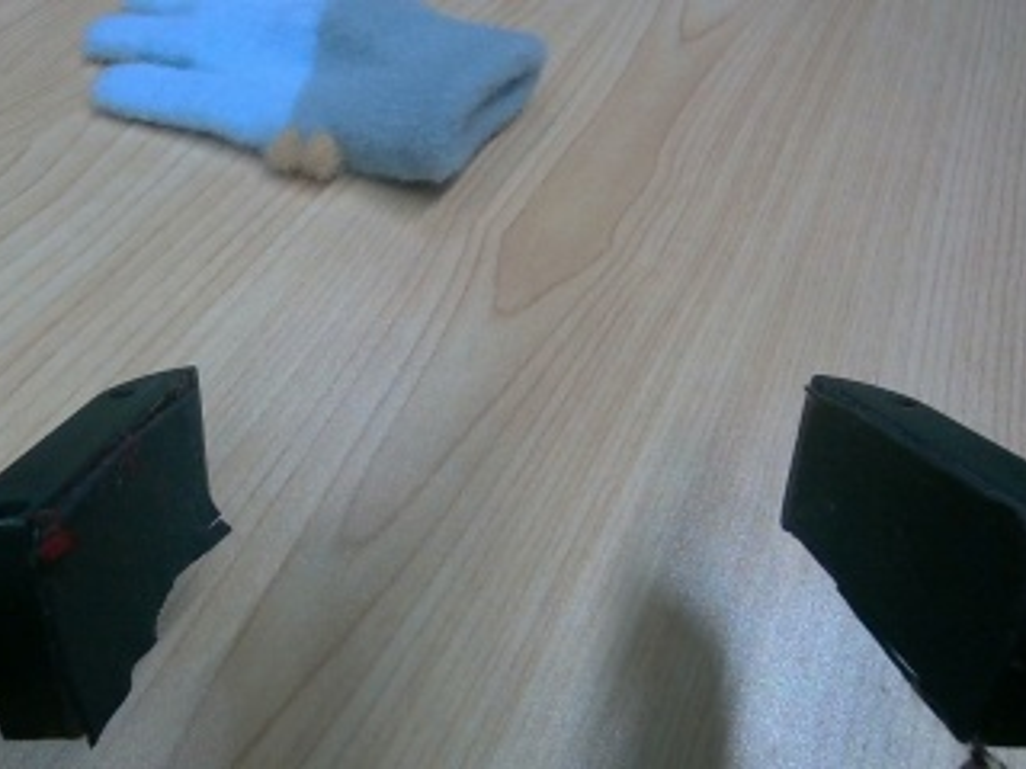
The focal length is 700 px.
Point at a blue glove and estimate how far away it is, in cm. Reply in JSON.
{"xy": [373, 88], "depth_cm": 16.8}
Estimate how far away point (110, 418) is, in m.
0.079
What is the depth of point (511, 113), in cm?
18.3
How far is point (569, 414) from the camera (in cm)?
13.2
